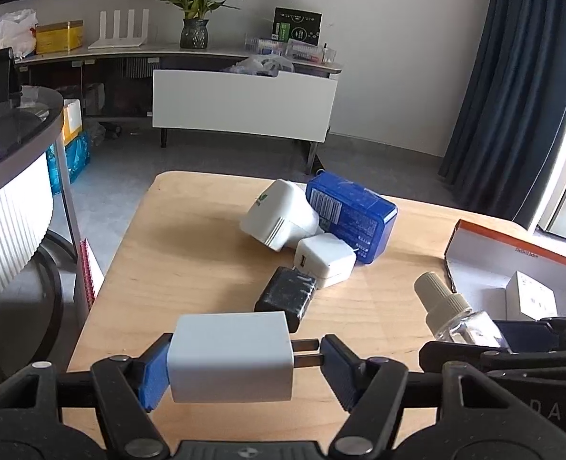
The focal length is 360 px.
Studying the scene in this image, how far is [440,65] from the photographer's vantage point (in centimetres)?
143.3

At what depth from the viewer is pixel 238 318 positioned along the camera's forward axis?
0.14 meters

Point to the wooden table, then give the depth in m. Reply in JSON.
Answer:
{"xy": [181, 259], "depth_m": 0.295}

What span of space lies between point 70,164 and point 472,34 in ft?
5.87

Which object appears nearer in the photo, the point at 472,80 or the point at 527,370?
the point at 527,370

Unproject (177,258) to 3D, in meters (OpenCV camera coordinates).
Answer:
(-0.090, 0.024, 0.295)

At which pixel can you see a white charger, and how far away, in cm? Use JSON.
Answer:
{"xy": [231, 356], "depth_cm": 12.4}

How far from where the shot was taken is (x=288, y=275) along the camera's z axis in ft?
0.89

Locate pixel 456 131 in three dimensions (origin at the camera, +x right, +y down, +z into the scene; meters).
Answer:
(0.829, -0.479, 1.514)

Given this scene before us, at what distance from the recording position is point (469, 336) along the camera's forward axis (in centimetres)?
15.6

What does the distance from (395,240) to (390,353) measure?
161 mm

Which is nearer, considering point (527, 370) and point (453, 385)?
point (453, 385)

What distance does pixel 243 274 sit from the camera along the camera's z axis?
0.964 feet

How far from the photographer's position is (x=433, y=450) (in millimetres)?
54

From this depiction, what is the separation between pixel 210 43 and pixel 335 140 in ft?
2.40

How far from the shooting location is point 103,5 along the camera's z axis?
3.754ft

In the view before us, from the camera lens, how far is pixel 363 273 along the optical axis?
1.059ft

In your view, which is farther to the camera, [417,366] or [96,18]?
[96,18]

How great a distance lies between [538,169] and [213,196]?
1.19 m
